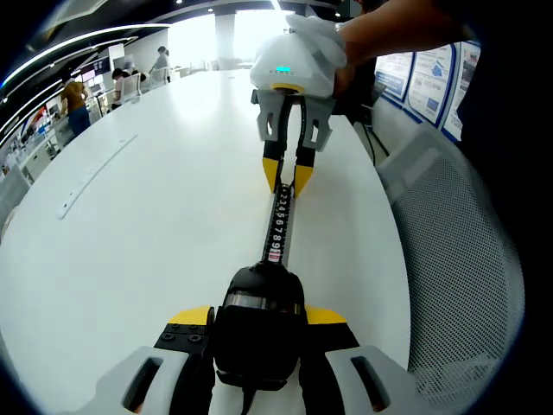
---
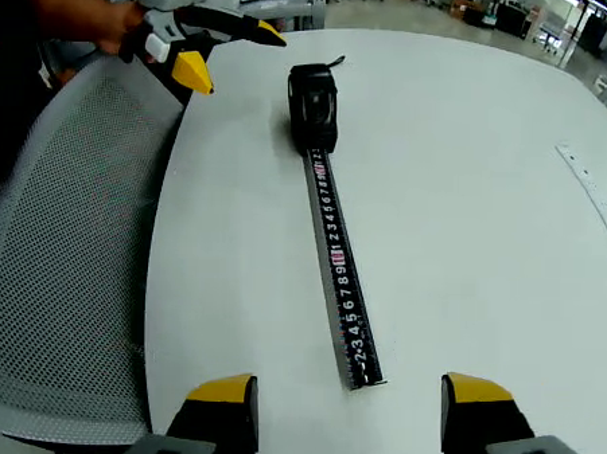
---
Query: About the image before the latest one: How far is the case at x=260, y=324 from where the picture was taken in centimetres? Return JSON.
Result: {"result_cm": 7.4}
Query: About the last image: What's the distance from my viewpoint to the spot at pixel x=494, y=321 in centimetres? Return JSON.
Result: {"result_cm": 19.2}
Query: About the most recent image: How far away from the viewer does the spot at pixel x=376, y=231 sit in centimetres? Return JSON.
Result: {"result_cm": 24.7}
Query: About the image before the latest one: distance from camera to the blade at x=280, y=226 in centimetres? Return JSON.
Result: {"result_cm": 20.2}
